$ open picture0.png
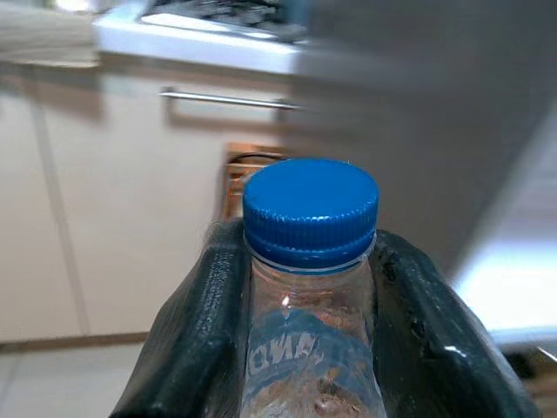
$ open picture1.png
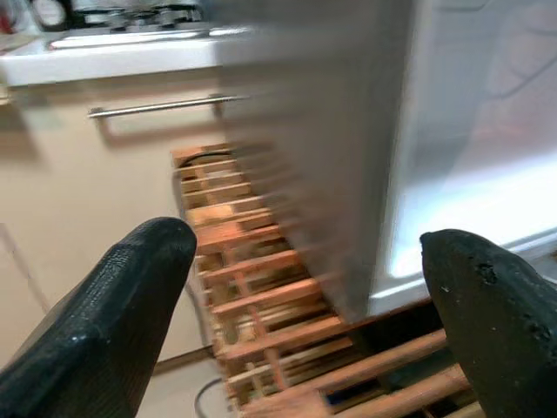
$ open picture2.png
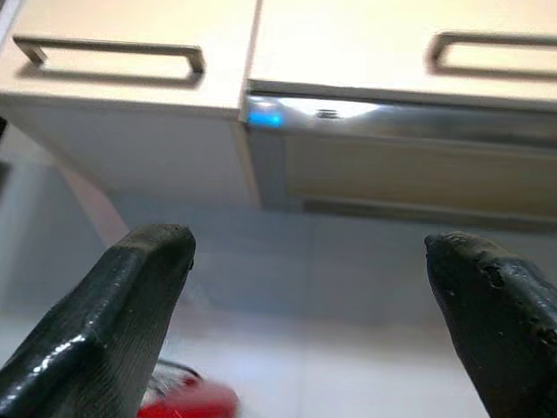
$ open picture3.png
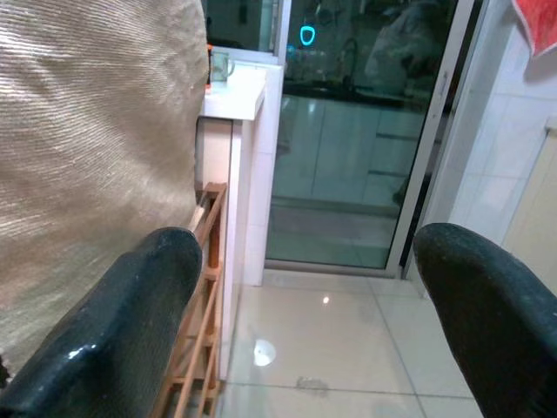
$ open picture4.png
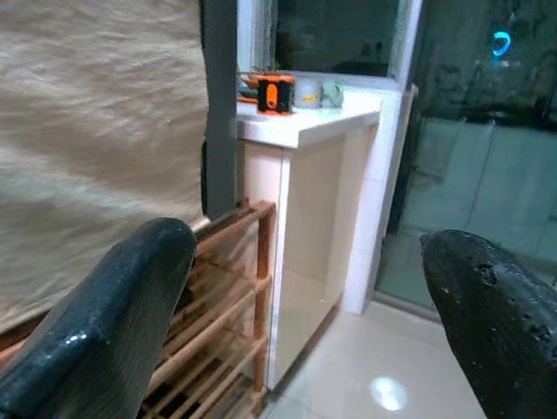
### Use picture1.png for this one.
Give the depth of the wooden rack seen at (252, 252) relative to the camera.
39.4 centimetres

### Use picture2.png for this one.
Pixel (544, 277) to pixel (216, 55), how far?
37.2 centimetres

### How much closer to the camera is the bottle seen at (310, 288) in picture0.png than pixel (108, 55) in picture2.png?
31.0 centimetres

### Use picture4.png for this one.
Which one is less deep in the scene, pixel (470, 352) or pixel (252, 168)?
pixel (470, 352)

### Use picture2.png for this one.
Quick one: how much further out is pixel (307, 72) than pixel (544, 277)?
29.5 centimetres

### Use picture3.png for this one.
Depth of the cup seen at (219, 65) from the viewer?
95.6 centimetres

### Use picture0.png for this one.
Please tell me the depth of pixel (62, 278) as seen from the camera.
73.2 centimetres

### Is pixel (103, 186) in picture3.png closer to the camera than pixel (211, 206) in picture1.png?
yes

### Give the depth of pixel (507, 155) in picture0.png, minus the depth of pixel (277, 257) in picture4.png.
-59.6 centimetres

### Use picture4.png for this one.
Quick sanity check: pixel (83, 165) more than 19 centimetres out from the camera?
yes

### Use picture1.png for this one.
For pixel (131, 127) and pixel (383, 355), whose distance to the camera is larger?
pixel (131, 127)

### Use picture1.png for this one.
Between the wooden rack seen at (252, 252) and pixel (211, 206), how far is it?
9.3 centimetres

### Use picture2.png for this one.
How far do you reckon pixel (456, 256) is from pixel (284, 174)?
42.8 centimetres

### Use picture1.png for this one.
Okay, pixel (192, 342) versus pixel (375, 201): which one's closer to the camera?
pixel (375, 201)

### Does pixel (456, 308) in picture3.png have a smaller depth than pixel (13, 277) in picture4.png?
yes

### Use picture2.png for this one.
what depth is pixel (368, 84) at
35.1 centimetres

